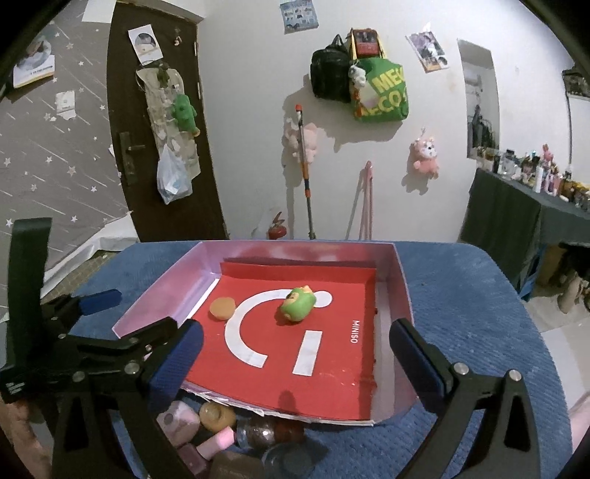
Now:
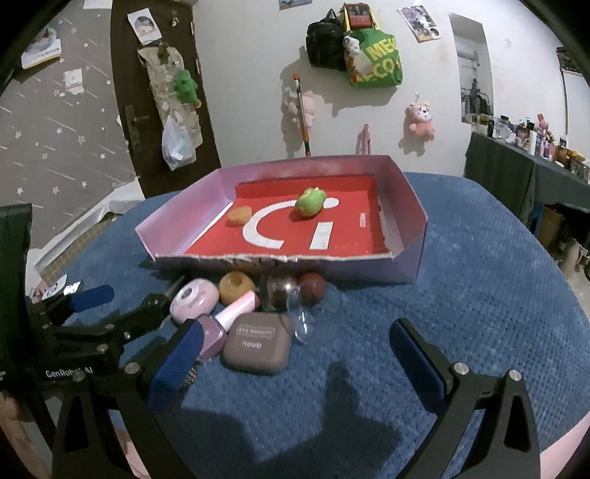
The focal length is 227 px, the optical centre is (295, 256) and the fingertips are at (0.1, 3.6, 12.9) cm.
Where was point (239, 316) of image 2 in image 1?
[219, 452]
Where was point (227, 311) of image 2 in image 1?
[208, 444]
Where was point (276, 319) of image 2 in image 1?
[252, 465]
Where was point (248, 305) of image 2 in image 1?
[228, 442]
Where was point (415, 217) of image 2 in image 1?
[408, 381]
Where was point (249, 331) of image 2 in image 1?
[229, 472]
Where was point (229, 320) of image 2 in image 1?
[210, 454]
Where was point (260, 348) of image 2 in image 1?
out of view
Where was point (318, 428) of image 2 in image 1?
out of view
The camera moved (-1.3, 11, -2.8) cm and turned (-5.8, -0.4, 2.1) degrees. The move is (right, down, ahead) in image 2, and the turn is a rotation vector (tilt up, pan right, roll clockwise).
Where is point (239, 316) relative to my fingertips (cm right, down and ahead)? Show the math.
In image 1: (219, 452)
Lens distortion: too large to triangulate
Depth ≈ 17.5 cm
Right of the camera ≈ -4.5 cm
Down from the camera ≈ 4.9 cm
From the fingertips = (right, down, depth) - fingertips = (-4.5, 4.9, 17.5) - (0.1, 3.6, 12.9) = (-4.6, 1.3, 4.6) cm
Is that point where the fingertips would close? no
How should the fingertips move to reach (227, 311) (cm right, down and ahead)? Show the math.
In image 1: (208, 444)
Lens distortion: too large to triangulate
Depth ≈ 18.2 cm
Right of the camera ≈ -5.8 cm
Down from the camera ≈ 4.7 cm
From the fingertips = (right, down, depth) - fingertips = (-5.8, 4.7, 18.2) - (0.1, 3.6, 12.9) = (-5.9, 1.1, 5.3) cm
Is that point where the fingertips would close? no
